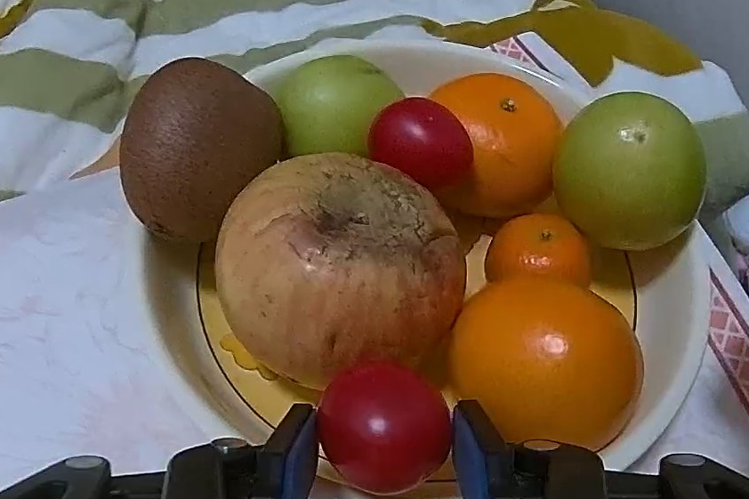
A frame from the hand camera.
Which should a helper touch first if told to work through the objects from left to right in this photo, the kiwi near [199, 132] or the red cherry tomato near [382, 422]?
The kiwi

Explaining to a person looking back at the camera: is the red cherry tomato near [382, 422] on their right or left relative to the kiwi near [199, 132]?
Left

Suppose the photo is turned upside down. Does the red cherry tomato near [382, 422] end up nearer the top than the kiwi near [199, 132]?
Yes

